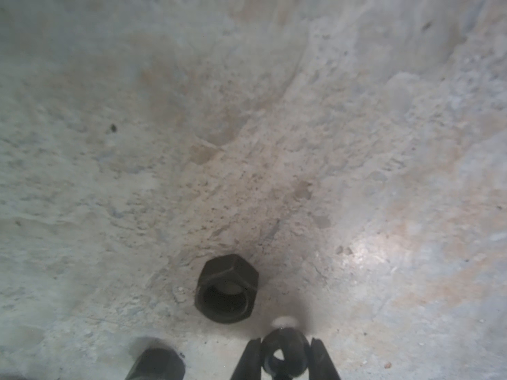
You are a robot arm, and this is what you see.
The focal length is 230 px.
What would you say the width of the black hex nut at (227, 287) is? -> 20 mm.
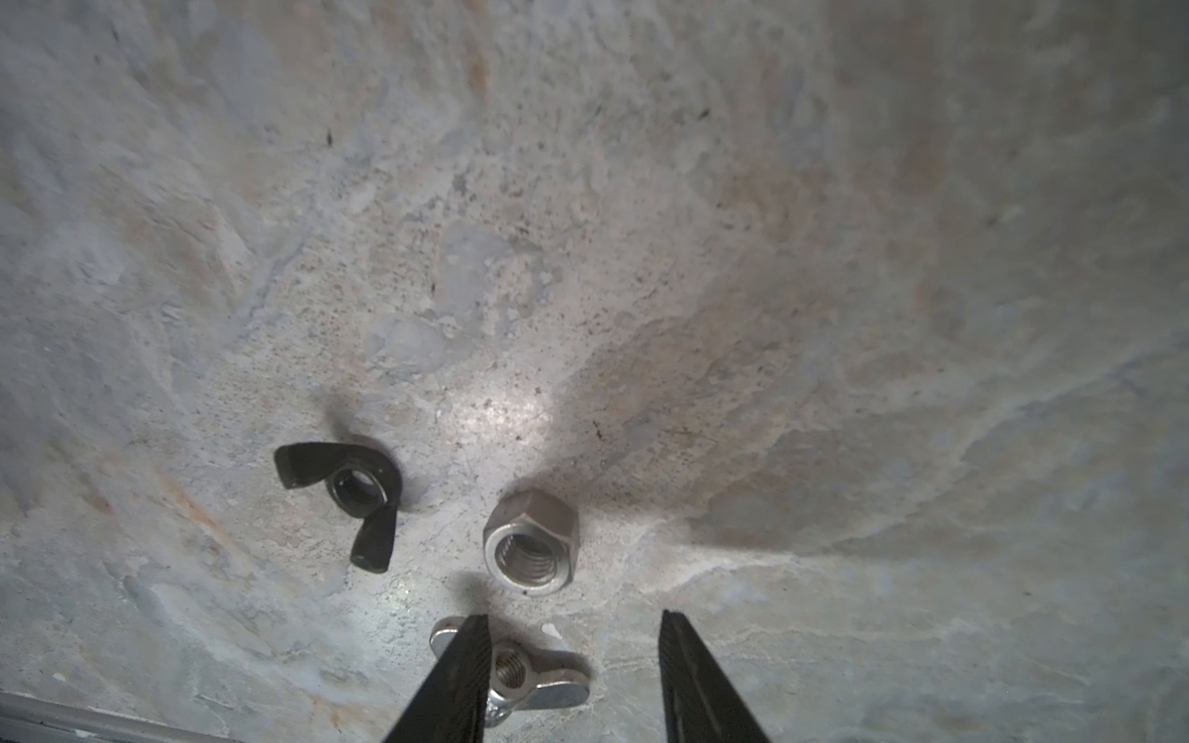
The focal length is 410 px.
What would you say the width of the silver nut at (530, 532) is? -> 25 mm.
